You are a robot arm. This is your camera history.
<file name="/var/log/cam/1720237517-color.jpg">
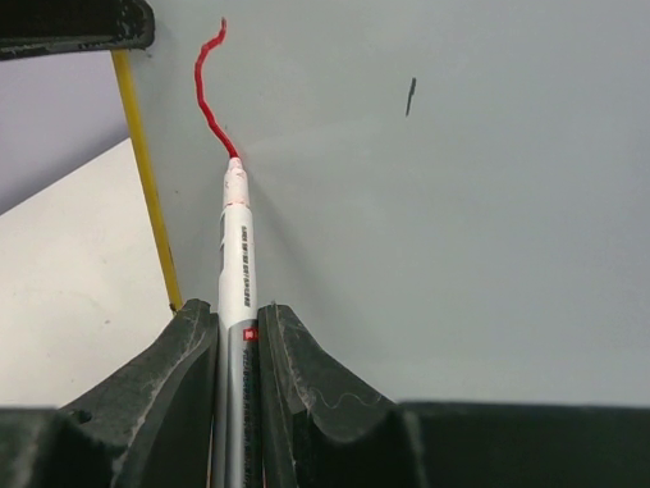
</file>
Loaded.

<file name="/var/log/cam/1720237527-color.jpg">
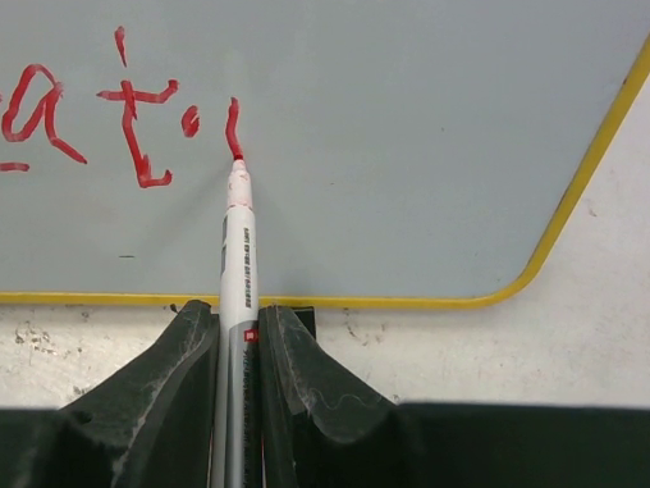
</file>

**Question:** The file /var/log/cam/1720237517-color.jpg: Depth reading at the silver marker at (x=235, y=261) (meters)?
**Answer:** 0.153 m

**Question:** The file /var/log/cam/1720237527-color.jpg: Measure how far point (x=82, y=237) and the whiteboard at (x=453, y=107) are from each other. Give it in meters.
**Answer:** 0.147 m

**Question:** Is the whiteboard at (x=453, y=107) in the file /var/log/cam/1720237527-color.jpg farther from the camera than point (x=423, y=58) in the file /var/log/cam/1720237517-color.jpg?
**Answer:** yes

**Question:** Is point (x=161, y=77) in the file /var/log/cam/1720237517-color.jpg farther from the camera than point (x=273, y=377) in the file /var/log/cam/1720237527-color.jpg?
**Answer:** yes

